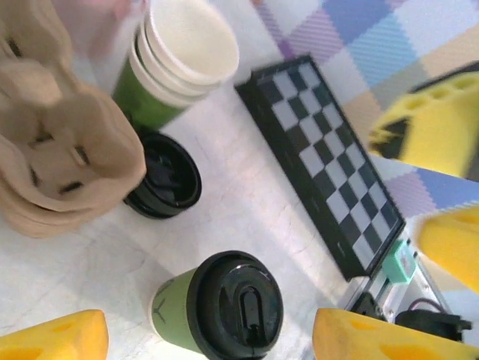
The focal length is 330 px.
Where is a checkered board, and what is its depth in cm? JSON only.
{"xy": [296, 112], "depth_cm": 50.5}
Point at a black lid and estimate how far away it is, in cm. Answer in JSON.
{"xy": [240, 310], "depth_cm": 24.2}
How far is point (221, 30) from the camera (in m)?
0.296
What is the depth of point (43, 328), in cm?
7.8
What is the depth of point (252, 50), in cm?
56.0
